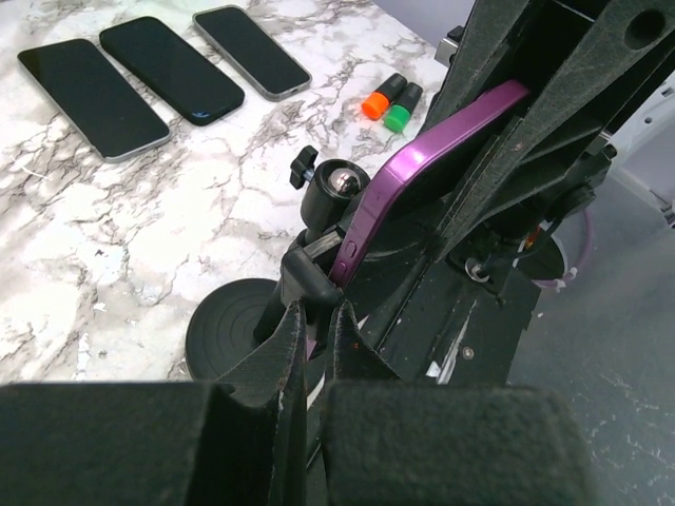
Depth reading at the spot at pixel [190, 234]?
A. 17.6 centimetres B. 36.6 centimetres C. 76.0 centimetres D. 157.7 centimetres
B
Depth reading at the spot at pixel [595, 415]?
A. 28.4 centimetres B. 19.4 centimetres C. 41.5 centimetres D. 13.2 centimetres
C
Depth reading at the spot at pixel [226, 191]?
A. 16.2 centimetres B. 25.4 centimetres C. 40.0 centimetres D. 10.3 centimetres
C
Depth reading at the spot at pixel [375, 113]?
A. 51.9 centimetres B. 74.2 centimetres C. 36.2 centimetres D. 25.3 centimetres
A
